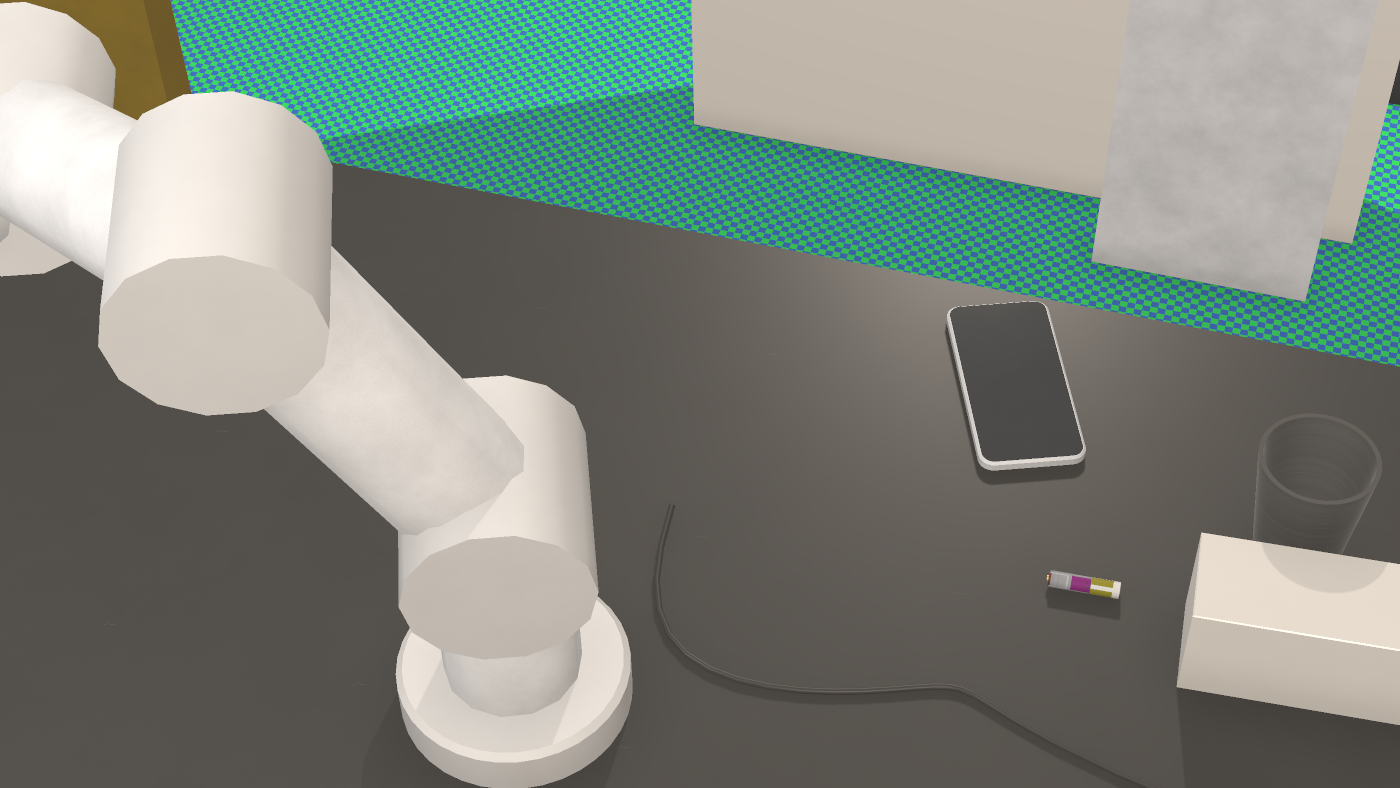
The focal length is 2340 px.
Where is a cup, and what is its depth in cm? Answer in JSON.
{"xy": [1316, 473], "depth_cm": 143.8}
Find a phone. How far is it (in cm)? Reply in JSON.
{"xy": [1015, 386], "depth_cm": 155.1}
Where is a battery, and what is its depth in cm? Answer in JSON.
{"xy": [1084, 584], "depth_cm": 143.5}
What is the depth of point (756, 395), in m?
1.560
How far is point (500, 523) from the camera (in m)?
1.206
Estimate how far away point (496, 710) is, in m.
1.341
